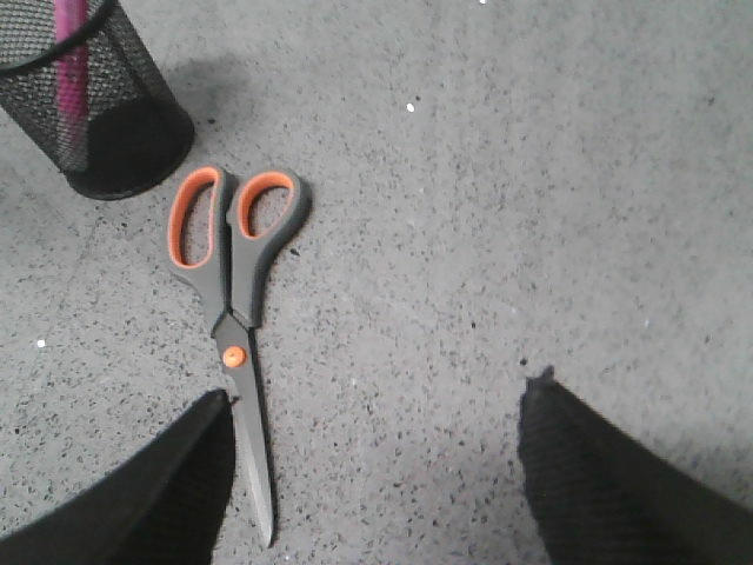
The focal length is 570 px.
> If I nudge the scissors horizontally to decrease its separation from the gripper, does it move right or left?
right
> Which side of the photo is the scissors not on, left or right?
right
> To centre the bin at (119,131) in the photo, should the bin at (119,131) be slid left or right, as seen from the camera?
right
